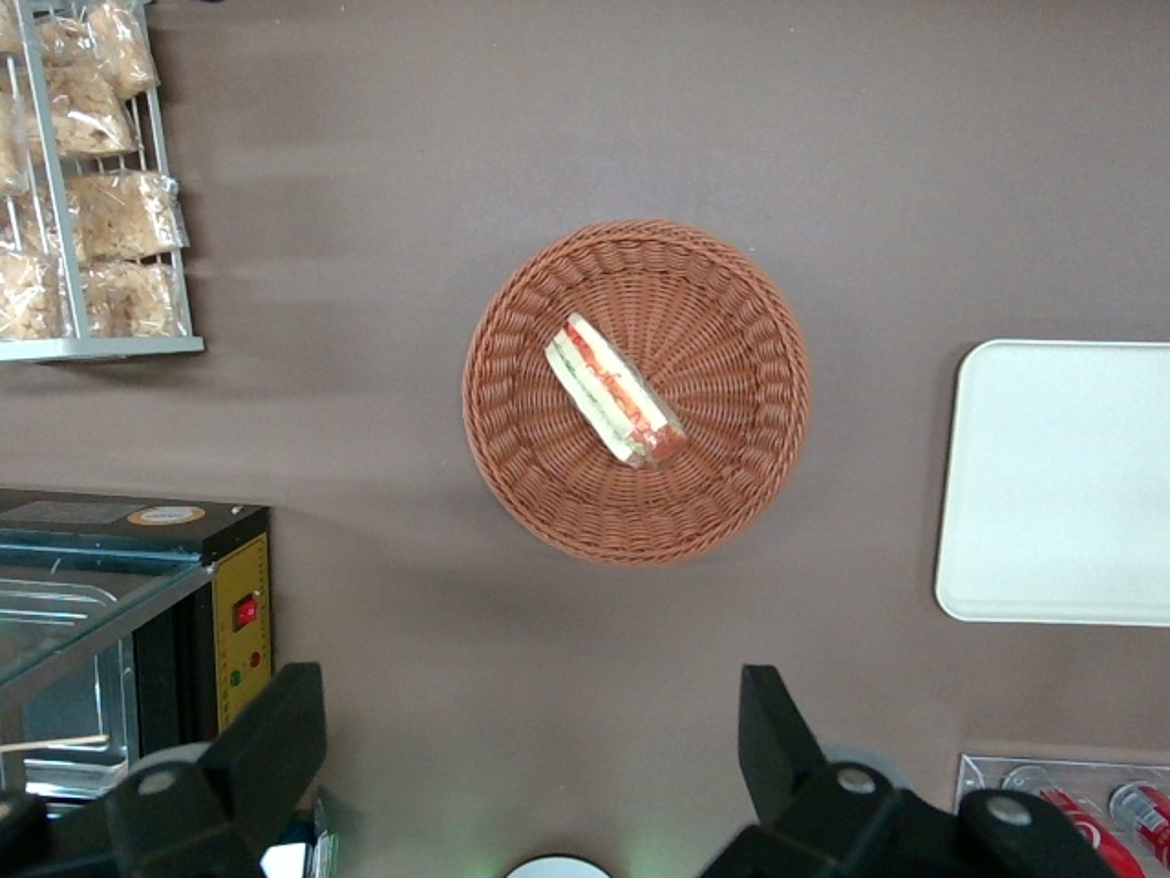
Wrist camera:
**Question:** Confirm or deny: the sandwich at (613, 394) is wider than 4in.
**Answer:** no

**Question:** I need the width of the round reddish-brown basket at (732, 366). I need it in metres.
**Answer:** 0.292m

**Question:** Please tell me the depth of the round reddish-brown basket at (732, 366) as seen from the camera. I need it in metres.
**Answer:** 0.632m

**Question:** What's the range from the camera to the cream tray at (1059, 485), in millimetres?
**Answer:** 652mm

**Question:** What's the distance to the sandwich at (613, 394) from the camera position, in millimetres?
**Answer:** 551mm

